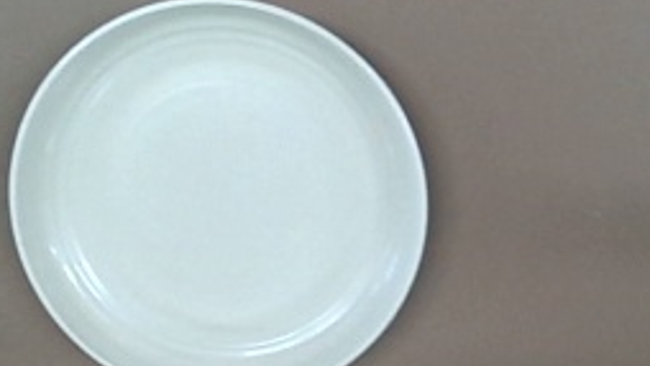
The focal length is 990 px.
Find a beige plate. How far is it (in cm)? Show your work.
Position in the image: (221, 198)
Endpoints: (8, 200), (428, 200)
Apparent size = 428 − 8 = 420 px
Real size ≈ 20.0 cm
Distance from the camera = focal length × real size ÷ apparent size = 990 × 20.0 ÷ 420 = 47.1 cm
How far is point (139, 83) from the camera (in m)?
0.472
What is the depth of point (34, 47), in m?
0.475
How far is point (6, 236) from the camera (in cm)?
50.5
